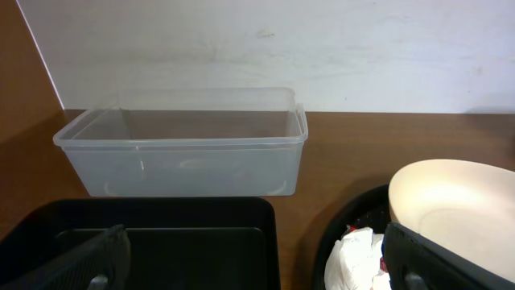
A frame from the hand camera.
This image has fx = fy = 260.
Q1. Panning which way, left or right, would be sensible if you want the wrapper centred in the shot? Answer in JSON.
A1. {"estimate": "right"}

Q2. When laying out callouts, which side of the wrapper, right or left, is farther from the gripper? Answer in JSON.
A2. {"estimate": "right"}

